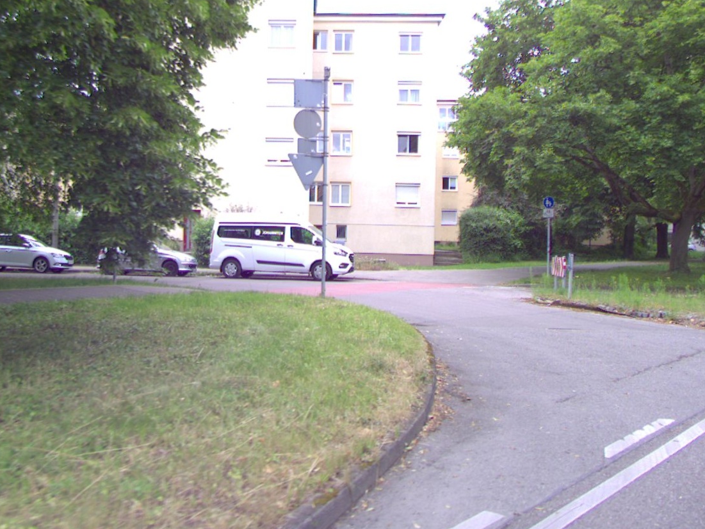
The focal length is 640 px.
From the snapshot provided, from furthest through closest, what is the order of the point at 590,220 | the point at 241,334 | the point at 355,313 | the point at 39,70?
the point at 590,220 → the point at 355,313 → the point at 241,334 → the point at 39,70

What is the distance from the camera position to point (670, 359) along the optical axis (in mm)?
8951

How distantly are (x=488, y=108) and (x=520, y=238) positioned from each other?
20346 millimetres

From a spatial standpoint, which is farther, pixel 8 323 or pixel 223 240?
pixel 223 240

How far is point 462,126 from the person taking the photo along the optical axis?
22044 millimetres

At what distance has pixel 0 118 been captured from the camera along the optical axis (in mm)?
4925

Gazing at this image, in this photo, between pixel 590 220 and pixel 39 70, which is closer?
pixel 39 70

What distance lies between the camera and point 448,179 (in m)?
63.5

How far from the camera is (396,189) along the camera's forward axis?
123 feet

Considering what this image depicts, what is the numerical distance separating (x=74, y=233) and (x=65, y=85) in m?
1.41

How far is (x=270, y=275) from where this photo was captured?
80.4ft

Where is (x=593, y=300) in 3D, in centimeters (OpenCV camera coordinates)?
(522, 74, 1508)

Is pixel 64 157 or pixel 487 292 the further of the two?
pixel 487 292

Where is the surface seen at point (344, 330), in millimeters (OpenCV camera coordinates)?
(-120, 860, 8748)

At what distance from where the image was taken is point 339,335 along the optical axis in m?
8.44

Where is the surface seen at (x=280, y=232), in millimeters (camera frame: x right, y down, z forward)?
(-2534, -1066, 22265)

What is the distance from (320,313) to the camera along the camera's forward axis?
10.3 m

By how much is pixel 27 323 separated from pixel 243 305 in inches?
142

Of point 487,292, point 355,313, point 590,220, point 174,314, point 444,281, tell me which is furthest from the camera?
point 590,220

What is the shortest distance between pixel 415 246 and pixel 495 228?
4.71m

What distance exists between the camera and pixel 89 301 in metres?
10.9

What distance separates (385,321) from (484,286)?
1117 centimetres

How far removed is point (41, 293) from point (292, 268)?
11.0m
